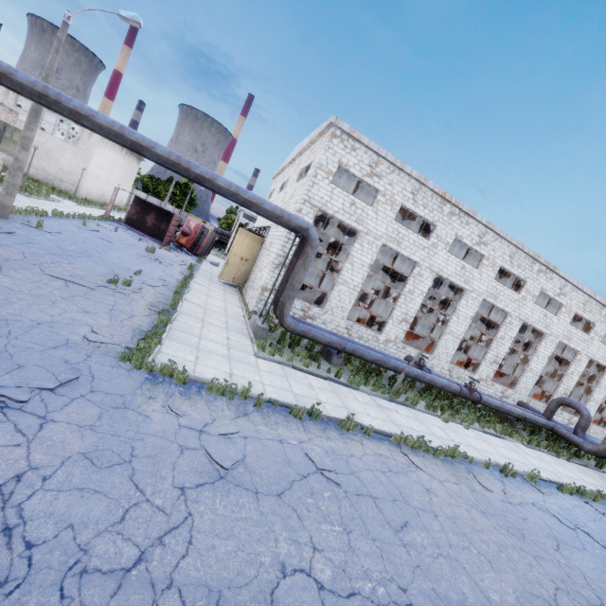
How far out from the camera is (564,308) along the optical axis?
77.3 ft

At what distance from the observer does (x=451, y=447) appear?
391 inches

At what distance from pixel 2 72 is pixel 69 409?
10.8 metres

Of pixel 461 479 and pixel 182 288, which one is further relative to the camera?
pixel 182 288

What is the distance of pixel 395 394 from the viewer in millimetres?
13406

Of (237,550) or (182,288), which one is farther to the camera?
(182,288)

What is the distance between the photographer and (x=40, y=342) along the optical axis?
20.0ft

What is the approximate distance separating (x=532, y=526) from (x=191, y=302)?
13.8 metres

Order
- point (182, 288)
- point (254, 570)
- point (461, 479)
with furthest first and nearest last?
point (182, 288), point (461, 479), point (254, 570)

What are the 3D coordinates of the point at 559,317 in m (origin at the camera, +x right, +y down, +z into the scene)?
(19.97, 1.14, 23.62)

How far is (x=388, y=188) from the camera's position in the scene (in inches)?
693

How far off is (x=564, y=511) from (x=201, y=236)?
3208cm

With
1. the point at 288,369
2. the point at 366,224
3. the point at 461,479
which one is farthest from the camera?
the point at 366,224

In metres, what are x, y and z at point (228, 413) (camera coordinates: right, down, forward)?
(-1.63, 2.43, 6.66)

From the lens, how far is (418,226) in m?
27.3

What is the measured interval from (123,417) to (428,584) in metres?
5.54

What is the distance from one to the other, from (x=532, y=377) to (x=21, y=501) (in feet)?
99.7

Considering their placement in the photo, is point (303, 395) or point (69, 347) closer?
point (69, 347)

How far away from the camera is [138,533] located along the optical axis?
351 centimetres

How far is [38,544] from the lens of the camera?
3.00 m

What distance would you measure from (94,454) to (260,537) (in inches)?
102

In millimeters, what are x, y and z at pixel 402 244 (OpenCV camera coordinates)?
(6156, -3589, 18672)

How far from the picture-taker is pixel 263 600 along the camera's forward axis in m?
3.42
